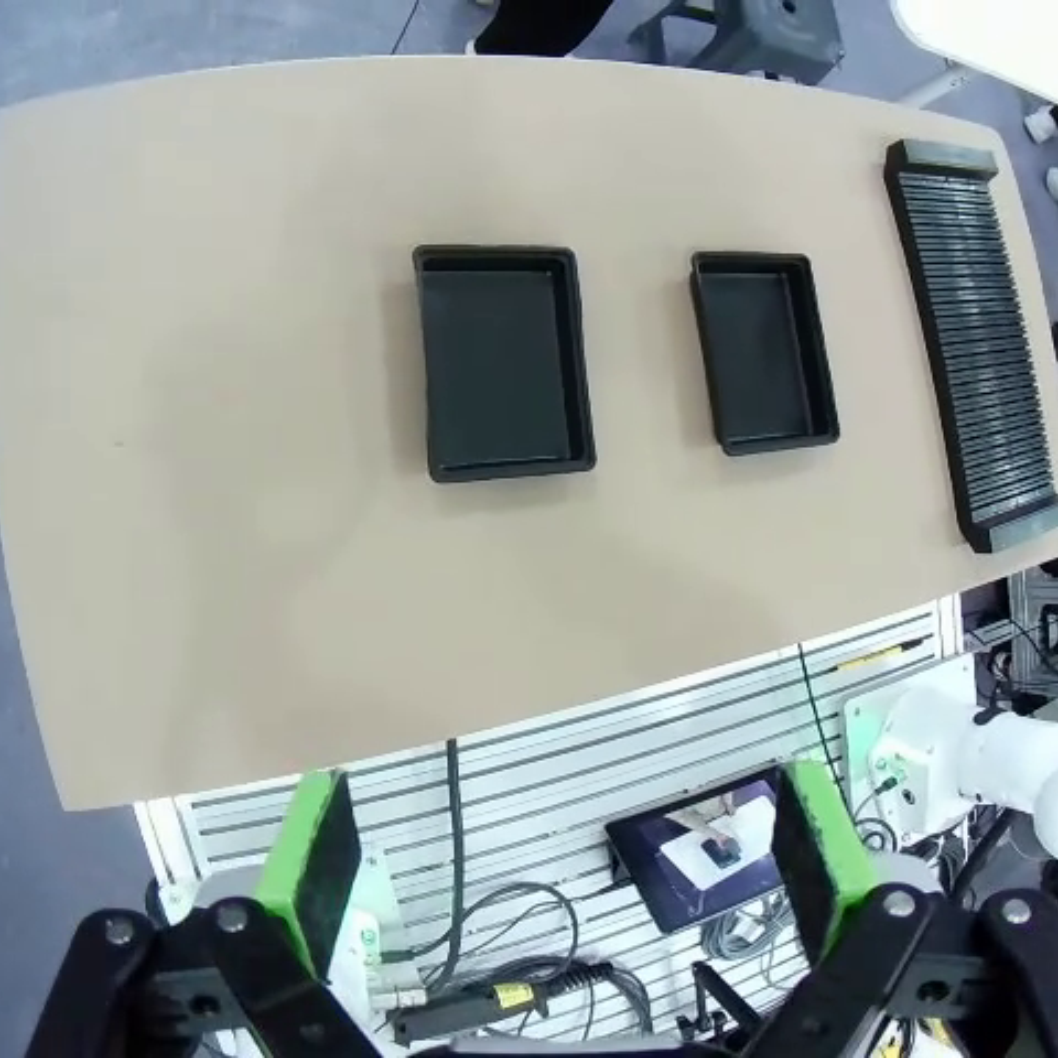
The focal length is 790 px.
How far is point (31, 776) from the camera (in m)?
1.22
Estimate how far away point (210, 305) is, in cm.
56.4
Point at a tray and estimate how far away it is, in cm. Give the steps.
Pixel: (503, 331)
Edges: (426, 365), (582, 355)
Size in the image = sqrt((582 - 426)^2 + (365 - 355)^2) = 156 px
Actual size: about 12.9 cm
Depth = focal length * actual size / size in the image = 790 * 12.9 / 156 = 65.3 cm
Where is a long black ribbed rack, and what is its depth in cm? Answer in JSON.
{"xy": [940, 186], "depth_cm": 80.9}
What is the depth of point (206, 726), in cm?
56.8
